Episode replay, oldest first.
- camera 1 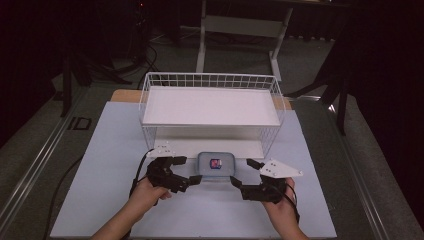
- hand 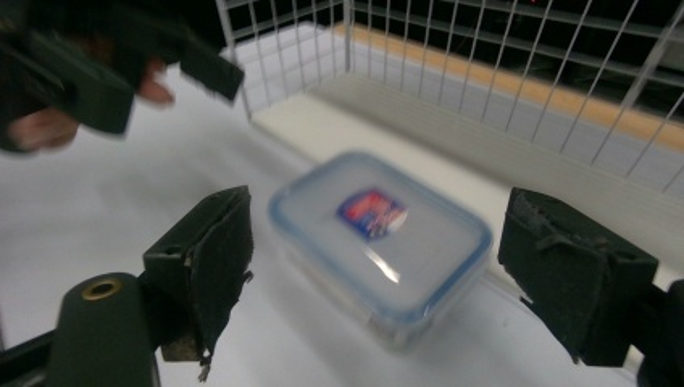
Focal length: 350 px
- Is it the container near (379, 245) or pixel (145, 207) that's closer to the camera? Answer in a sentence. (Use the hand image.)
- The container near (379, 245) is closest.
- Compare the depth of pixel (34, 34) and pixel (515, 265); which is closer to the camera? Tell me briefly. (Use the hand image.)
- Pixel (515, 265), it seems.
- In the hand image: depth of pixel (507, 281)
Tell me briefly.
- Around 22.7 cm.
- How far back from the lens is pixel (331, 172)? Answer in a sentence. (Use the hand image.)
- I'd say 24.5 cm.
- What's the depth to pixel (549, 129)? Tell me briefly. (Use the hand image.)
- 34.3 cm.
